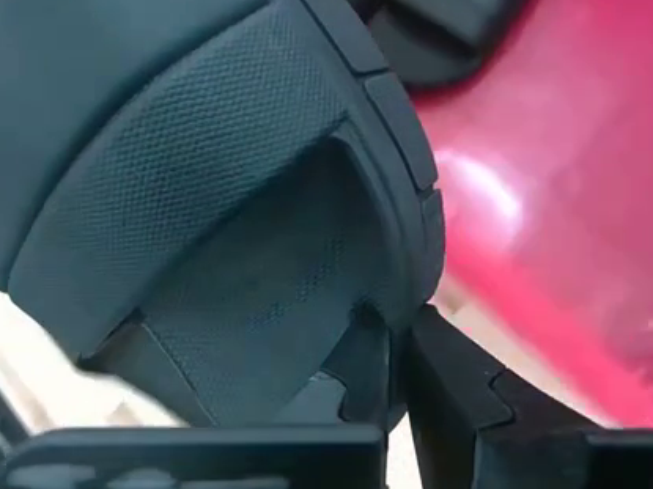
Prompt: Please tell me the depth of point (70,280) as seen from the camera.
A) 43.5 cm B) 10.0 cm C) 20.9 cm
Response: B)

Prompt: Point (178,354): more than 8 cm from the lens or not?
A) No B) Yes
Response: B)

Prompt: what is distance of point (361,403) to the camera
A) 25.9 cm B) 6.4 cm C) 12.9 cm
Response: B)

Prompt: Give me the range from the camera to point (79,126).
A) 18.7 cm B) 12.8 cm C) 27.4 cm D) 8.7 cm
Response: D)

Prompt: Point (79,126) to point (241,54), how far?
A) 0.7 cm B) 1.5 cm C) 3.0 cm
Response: C)

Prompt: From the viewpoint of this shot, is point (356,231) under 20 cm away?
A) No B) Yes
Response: B)

